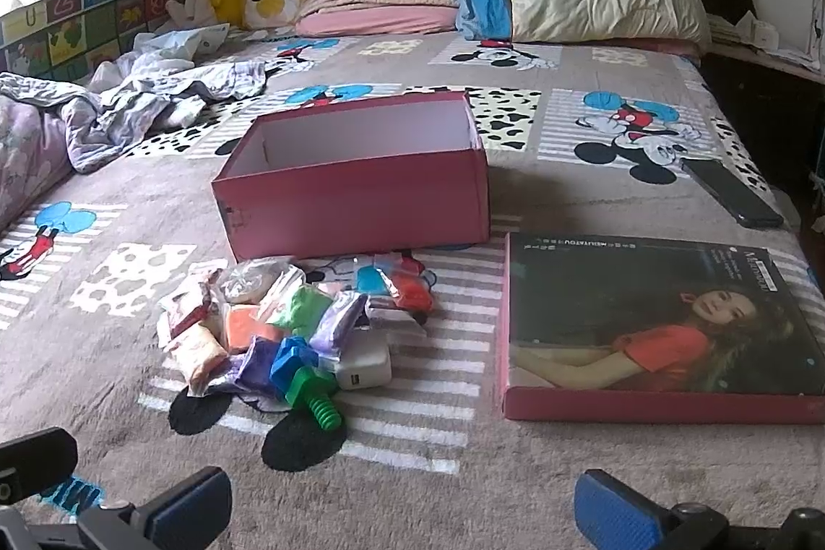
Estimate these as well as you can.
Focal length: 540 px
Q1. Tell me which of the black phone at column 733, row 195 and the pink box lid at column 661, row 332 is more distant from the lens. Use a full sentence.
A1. Checking the black phone at column 733, row 195 against the pink box lid at column 661, row 332, the farther from the camera turns out to be the black phone.

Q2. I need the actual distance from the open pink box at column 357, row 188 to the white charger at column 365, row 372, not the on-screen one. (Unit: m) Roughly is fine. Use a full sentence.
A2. Going straight from the open pink box at column 357, row 188 to the white charger at column 365, row 372 covers 0.19 m.

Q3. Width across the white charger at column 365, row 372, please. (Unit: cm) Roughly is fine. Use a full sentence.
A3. The white charger at column 365, row 372 measures 4 cm across.

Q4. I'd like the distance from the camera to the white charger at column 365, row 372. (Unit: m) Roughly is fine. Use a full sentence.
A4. The distance between the lens and the white charger at column 365, row 372 is 0.41 m.

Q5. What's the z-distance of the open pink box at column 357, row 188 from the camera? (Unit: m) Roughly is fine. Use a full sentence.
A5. The camera is separated from the open pink box at column 357, row 188 by 0.50 m.

